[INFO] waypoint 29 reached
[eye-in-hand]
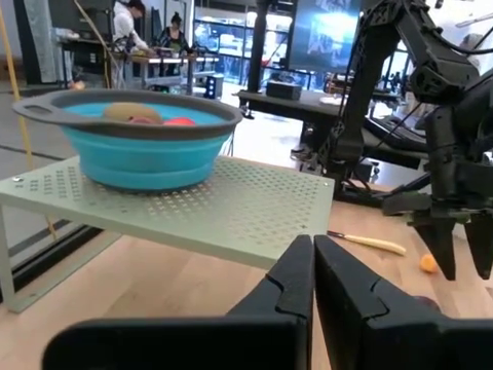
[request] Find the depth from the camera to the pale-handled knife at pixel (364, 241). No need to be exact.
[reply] 0.6 m
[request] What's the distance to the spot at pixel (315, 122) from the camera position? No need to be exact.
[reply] 1.2 m
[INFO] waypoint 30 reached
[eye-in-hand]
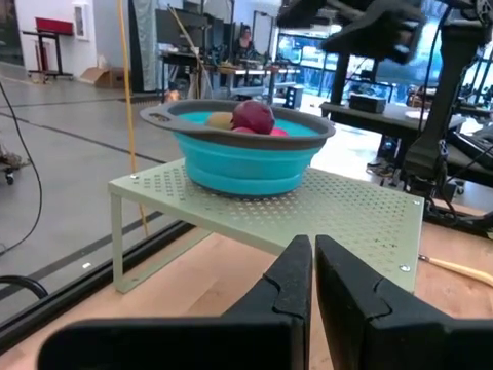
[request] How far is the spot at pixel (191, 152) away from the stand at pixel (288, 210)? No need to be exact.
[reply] 0.1 m
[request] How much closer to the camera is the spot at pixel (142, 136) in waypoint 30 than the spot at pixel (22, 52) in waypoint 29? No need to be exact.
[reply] 0.9 m
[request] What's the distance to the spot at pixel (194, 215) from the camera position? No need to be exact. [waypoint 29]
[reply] 0.3 m
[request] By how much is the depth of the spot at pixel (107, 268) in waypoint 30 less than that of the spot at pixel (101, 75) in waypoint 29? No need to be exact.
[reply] 4.0 m
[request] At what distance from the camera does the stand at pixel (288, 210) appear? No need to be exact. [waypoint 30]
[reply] 0.3 m
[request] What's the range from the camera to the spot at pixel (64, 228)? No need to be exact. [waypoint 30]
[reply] 2.1 m
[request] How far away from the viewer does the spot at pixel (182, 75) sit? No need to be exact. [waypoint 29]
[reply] 5.1 m
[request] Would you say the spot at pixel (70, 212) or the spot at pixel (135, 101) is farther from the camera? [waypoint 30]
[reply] the spot at pixel (135, 101)
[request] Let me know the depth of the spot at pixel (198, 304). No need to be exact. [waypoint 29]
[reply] 0.4 m
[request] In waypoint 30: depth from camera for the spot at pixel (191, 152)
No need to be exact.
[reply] 0.3 m
